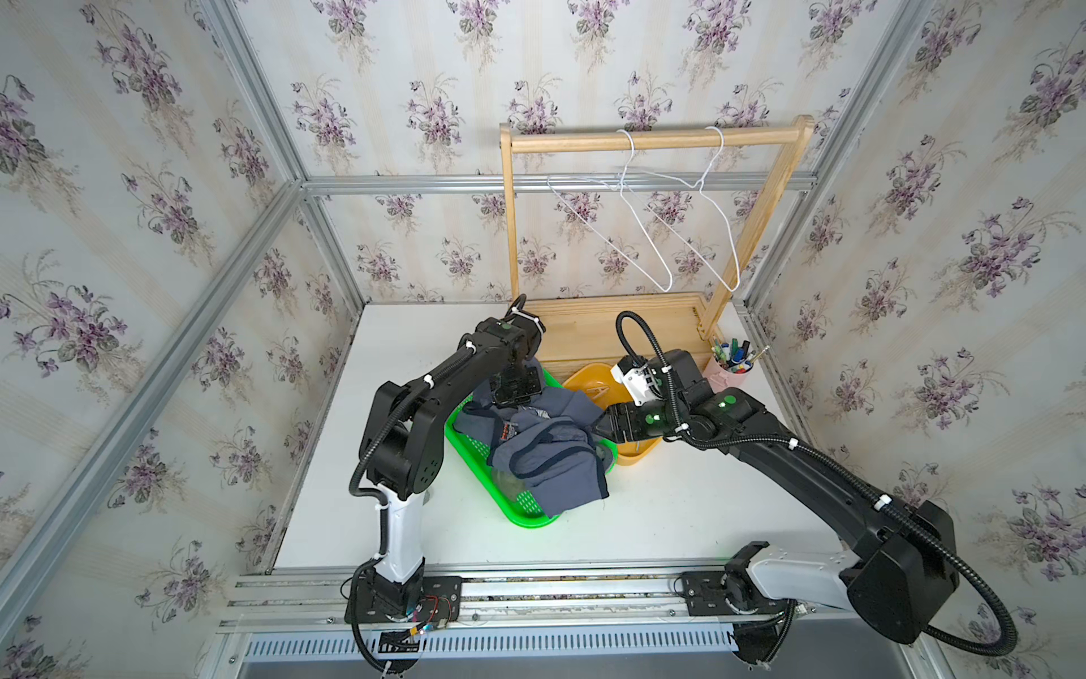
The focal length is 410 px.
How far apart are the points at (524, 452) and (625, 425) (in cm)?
21.6
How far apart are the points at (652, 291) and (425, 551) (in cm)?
91.8
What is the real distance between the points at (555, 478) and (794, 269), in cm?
85.7
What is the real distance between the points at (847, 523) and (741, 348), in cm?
58.2
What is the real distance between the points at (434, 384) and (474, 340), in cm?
12.7
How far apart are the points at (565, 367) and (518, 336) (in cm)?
37.2
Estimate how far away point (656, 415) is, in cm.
66.6
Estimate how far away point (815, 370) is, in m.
1.024
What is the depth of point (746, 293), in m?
1.268
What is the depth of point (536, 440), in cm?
79.4
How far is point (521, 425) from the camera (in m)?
0.845
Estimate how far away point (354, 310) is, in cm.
124.2
